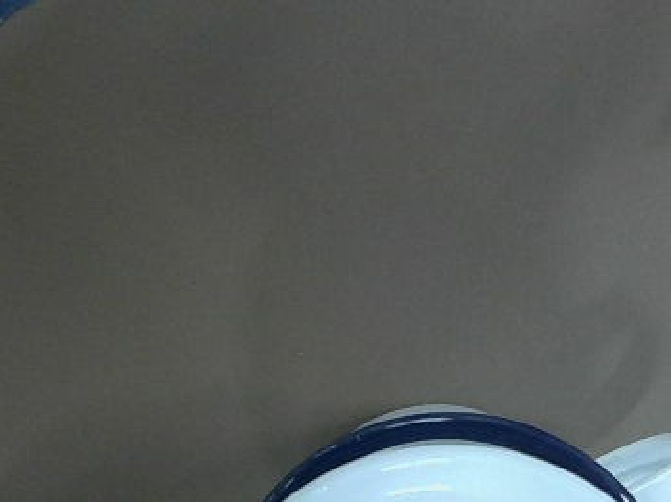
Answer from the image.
* **the point at [35, 112] or the point at [514, 495] farther away:** The point at [35, 112].
* **the point at [163, 466] camera range:** 30.9 cm.
* **the point at [198, 204] camera range:** 31.6 cm.
* **the point at [367, 370] depth value:** 30.5 cm.
